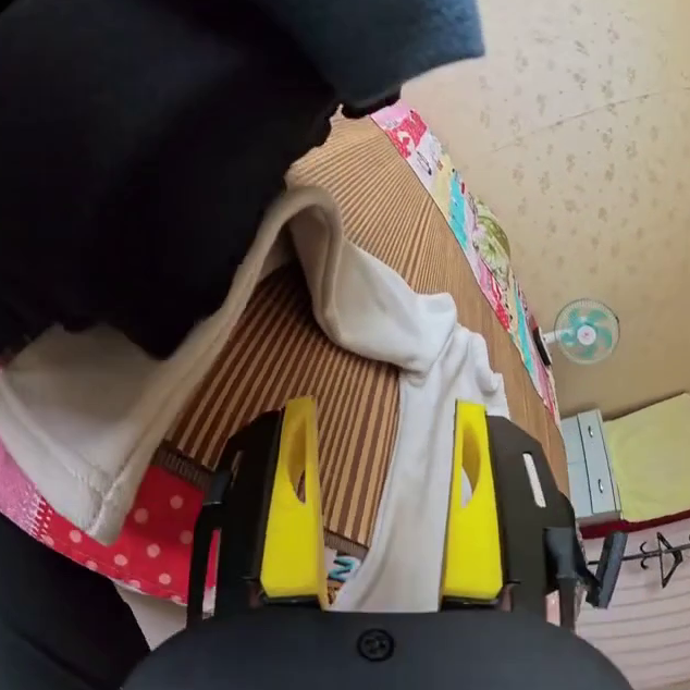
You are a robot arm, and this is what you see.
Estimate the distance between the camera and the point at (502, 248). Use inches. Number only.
50.3
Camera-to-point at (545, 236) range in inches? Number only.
56.3
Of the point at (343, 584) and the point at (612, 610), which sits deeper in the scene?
point at (612, 610)
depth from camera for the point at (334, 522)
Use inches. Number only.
8.2
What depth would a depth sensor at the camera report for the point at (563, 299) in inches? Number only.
64.0
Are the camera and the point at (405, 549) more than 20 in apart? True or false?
false
